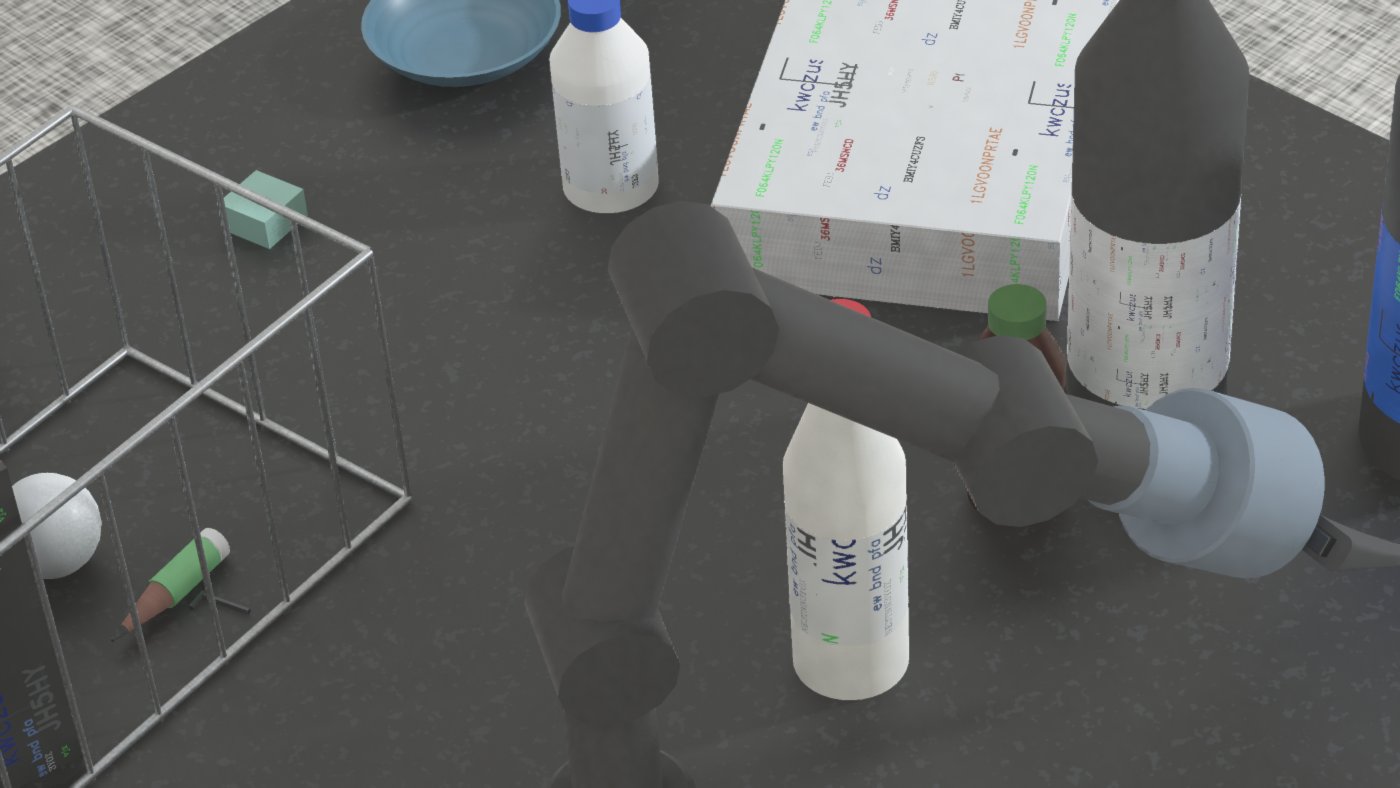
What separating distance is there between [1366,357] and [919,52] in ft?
1.193

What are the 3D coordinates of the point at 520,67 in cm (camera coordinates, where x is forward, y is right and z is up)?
(207.8, -11.2, 20.4)

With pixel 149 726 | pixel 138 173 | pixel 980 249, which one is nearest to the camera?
pixel 149 726

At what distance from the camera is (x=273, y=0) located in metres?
3.618

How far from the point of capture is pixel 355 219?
200.4 cm

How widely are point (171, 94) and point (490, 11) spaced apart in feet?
0.693

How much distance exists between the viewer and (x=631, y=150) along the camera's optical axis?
1.969m

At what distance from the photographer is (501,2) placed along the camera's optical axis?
2.143m

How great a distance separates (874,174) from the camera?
1.913 m

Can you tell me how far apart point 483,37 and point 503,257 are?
21.7cm

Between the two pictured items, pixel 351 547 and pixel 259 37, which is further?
pixel 259 37

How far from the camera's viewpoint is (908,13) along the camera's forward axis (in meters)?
2.027

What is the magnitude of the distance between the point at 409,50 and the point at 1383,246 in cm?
68.8

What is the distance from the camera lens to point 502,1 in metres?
2.143

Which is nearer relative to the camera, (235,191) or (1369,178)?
(235,191)

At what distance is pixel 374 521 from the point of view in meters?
1.800

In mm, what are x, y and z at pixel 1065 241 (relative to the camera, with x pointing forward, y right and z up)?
(1887, 208, 87)
